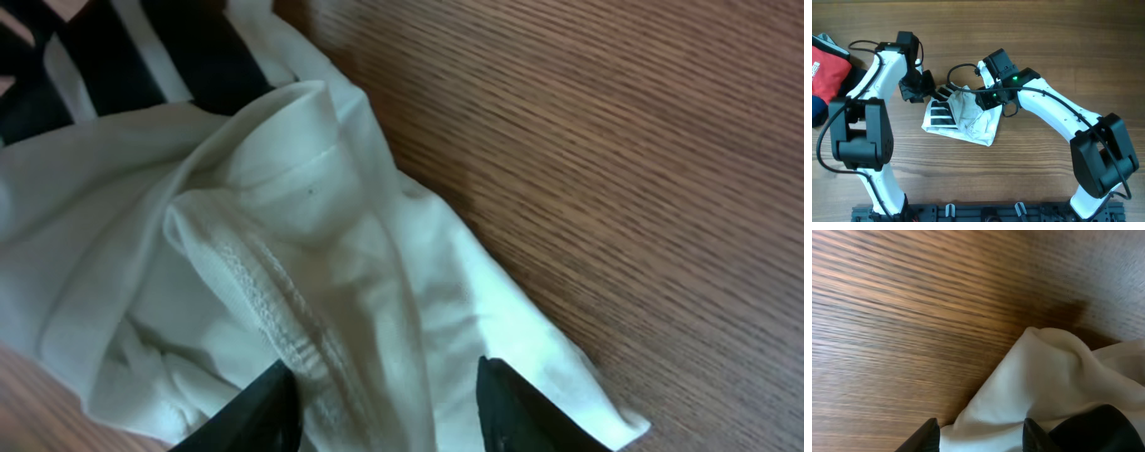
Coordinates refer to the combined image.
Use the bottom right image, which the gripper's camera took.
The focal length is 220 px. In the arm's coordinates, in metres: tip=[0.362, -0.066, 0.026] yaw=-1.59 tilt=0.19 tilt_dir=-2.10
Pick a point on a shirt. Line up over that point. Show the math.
Shirt: pixel (1064, 384)
Spot straight below the gripper: (970, 374)
Gap right in the picture ≈ 0.042 m
Gap up in the picture ≈ 0.010 m (measured parallel to the ground, though from here the point appears below the landing spot)
Picture right, in the arm's axes = (cos(yaw), sin(yaw)) = (cos(-1.59), sin(-1.59)) = (-0.019, -1.000)
Picture up, in the arm's axes = (-sin(yaw), cos(yaw)) = (1.000, -0.019)
Move = gap right · picture right + gap up · picture up = 0.042 · (-0.019, -1.000) + 0.010 · (1.000, -0.019) = (0.009, -0.042) m
New position = tip + move = (0.362, -0.066) + (0.009, -0.042) = (0.371, -0.108) m
Length of the move = √(0.009² + (-0.042)²) = 0.043 m
Already lined up (within 0.02 m)? 0.043 ≥ 0.02, so no
